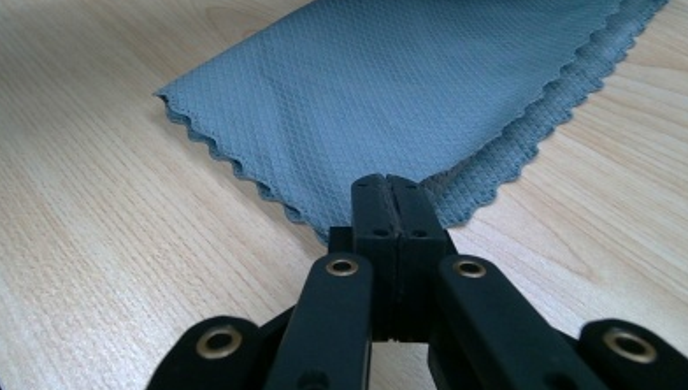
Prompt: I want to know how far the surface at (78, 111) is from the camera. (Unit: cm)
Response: 15.4 centimetres

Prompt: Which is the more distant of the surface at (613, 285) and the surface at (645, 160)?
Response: the surface at (645, 160)

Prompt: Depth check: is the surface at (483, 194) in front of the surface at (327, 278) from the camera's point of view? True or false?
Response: false

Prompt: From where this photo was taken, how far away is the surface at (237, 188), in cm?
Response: 13.0 centimetres

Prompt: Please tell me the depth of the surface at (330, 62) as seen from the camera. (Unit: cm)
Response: 16.5 centimetres

